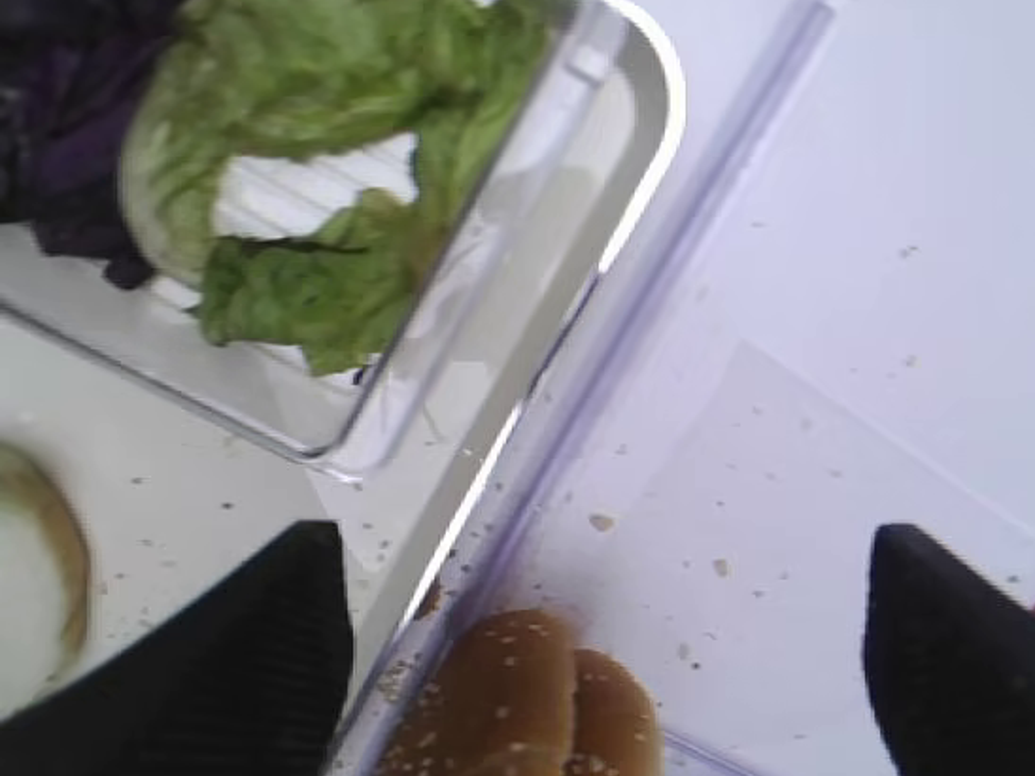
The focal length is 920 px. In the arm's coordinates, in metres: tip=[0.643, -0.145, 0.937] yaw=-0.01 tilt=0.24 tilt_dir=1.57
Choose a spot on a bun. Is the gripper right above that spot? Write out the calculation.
Bun: pixel (480, 750)
Where the gripper would land: (605, 374)
Offset right in the picture ≈ -0.028 m
Offset up in the picture ≈ -0.076 m
Picture right, in the arm's axes = (cos(yaw), sin(yaw)) = (cos(-0.01), sin(-0.01)) = (1.000, -0.010)
Picture up, in the arm's axes = (-sin(yaw), cos(yaw)) = (0.010, 1.000)
Move = offset right × picture right + offset up × picture up = -0.028 × (1.000, -0.010) + (-0.076) × (0.010, 1.000) = (-0.029, -0.076) m
Target = tip + move = (0.643, -0.145) + (-0.029, -0.076) = (0.614, -0.221) m
Length of the move = √((-0.029)² + (-0.076)²) = 0.081 m
Lined up (within 0.02 m)? 0.081 ≥ 0.02, so no
